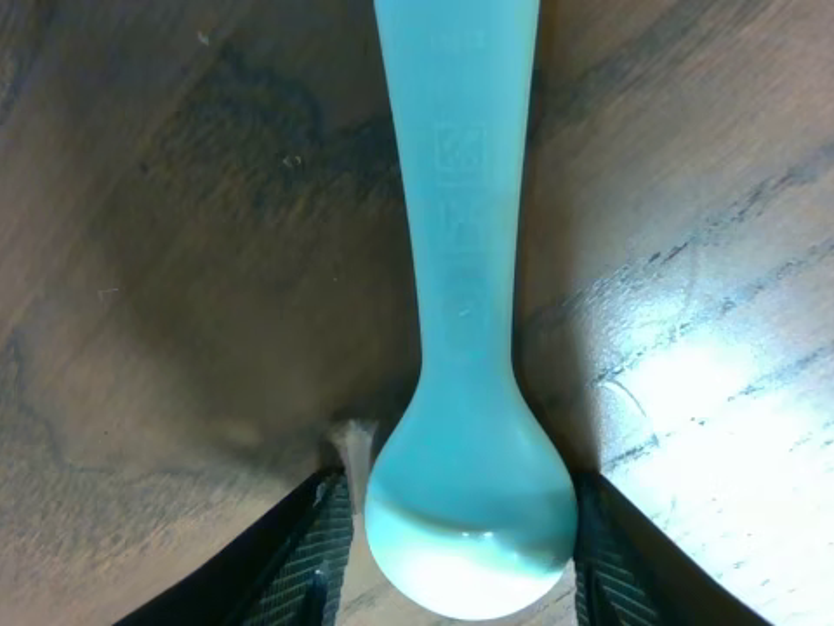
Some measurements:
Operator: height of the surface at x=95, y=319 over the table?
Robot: 0 millimetres.
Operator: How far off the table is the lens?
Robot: 70 millimetres.
